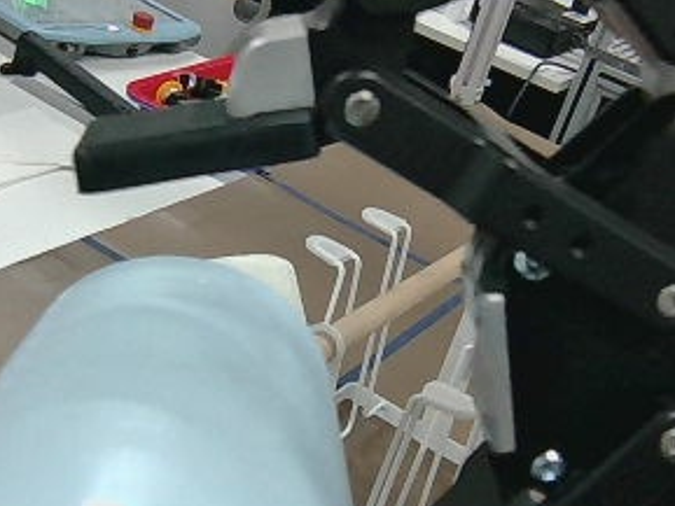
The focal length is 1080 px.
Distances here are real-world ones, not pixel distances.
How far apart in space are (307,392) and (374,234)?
32.06 inches

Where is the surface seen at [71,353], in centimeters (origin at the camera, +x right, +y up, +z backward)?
(-4.1, -1.5, -16.3)

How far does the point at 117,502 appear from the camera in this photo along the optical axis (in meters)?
0.123

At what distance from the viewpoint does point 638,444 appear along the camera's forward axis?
0.183 metres

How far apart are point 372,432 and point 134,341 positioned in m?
0.561

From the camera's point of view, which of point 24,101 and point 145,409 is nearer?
point 145,409

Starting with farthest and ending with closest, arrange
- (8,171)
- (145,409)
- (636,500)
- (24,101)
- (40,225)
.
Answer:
(24,101)
(8,171)
(40,225)
(636,500)
(145,409)

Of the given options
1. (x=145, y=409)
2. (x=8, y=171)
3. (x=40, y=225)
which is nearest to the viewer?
(x=145, y=409)

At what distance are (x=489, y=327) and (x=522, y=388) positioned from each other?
0.014m

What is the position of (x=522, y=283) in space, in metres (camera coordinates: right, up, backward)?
(0.030, -0.005, -0.179)

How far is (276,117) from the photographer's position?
16.3cm

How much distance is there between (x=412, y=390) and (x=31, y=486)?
0.656 metres

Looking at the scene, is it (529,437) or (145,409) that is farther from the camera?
(529,437)

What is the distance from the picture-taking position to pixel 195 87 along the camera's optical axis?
4.193 ft

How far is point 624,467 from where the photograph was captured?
0.184 metres

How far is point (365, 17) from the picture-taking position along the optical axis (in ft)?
0.531

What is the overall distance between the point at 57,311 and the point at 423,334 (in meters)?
0.670

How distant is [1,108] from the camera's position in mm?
1168

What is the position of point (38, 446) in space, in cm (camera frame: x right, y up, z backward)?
(-3.8, -2.4, -13.5)

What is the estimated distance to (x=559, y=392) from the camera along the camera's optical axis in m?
0.185

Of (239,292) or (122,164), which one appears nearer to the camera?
(122,164)

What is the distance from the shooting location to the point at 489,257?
0.178 metres

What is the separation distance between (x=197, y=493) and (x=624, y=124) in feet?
0.313
